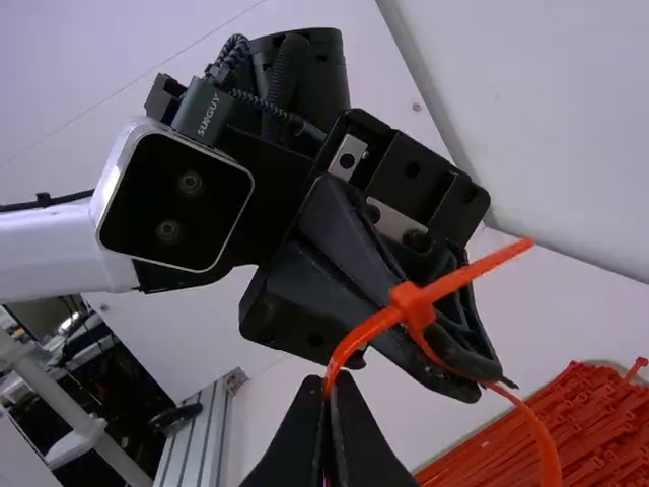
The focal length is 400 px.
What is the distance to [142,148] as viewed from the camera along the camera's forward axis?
0.120 meters

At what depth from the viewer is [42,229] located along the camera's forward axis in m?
0.223

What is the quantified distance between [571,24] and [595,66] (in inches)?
2.09

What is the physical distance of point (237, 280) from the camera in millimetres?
795

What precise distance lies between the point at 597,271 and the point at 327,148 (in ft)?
1.925

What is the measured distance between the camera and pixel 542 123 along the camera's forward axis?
561 millimetres

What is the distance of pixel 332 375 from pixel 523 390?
1.571 feet

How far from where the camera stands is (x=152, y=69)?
678 millimetres

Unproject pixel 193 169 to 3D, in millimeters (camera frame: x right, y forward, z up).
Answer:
(-43, 130, 26)

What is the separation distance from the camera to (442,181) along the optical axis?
0.166m

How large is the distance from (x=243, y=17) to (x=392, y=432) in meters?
0.702

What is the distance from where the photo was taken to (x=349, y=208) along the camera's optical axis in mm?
130

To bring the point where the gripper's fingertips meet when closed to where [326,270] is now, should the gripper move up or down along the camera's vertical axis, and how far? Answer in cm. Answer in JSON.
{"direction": "up", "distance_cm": 2.8}

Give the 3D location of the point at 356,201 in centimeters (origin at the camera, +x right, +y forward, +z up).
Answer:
(1.0, 13.5, 1.6)

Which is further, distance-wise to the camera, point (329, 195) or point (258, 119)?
point (258, 119)

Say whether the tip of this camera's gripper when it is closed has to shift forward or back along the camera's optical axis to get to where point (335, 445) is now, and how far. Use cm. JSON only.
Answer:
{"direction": "back", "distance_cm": 2.8}

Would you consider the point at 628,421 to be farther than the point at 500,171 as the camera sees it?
No

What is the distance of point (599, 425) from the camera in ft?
1.257

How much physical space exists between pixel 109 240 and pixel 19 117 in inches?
28.88

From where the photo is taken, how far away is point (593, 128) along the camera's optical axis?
1.585 ft

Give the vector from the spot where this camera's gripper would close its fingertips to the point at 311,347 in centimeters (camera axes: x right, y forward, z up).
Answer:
(-0.7, 7.9, -0.8)

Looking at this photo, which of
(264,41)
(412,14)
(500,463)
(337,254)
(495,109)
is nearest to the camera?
(337,254)

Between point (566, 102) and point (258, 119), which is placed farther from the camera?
point (566, 102)

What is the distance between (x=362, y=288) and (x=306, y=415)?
1.95 inches

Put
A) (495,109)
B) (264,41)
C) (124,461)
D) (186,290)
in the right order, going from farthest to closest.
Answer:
(124,461) → (186,290) → (495,109) → (264,41)

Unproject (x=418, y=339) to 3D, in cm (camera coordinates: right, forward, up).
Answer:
(2.1, 9.2, -2.1)

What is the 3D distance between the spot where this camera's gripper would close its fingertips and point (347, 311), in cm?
2.8
